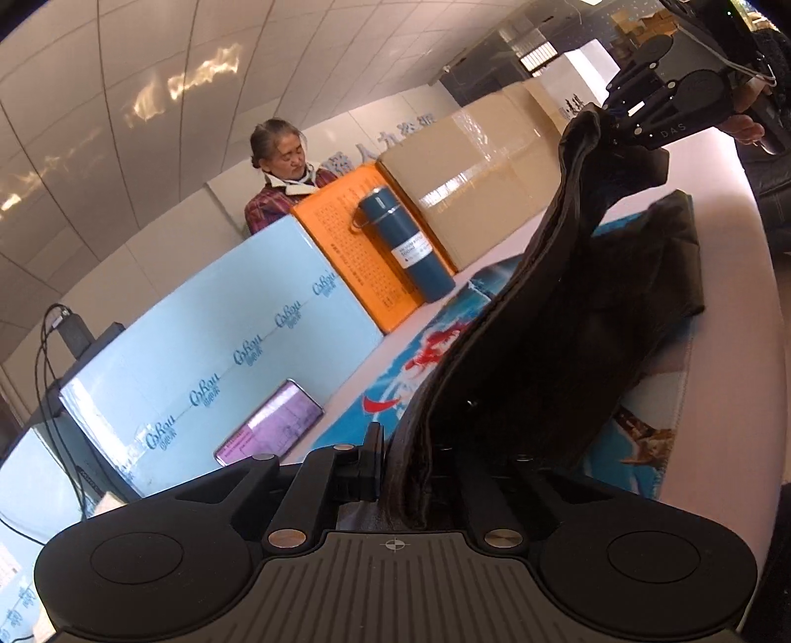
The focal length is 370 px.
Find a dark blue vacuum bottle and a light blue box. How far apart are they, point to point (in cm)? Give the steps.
Dark blue vacuum bottle: pixel (413, 251), depth ≈ 63.2 cm
Light blue box: pixel (270, 313), depth ≈ 54.4 cm
Offset in the image plane ≈ 25.1 cm
Depth offset = 63.2 - 54.4 = 8.8 cm
Straight-line distance = sqrt(offset in the image plane^2 + depth offset^2) = sqrt(25.1^2 + 8.8^2) = 26.6 cm
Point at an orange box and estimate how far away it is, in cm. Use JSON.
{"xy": [355, 251], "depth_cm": 65.6}
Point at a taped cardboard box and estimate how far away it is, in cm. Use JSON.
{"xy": [479, 172], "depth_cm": 69.4}
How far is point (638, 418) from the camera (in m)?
0.173
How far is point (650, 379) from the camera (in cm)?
18.6
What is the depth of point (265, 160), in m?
1.133
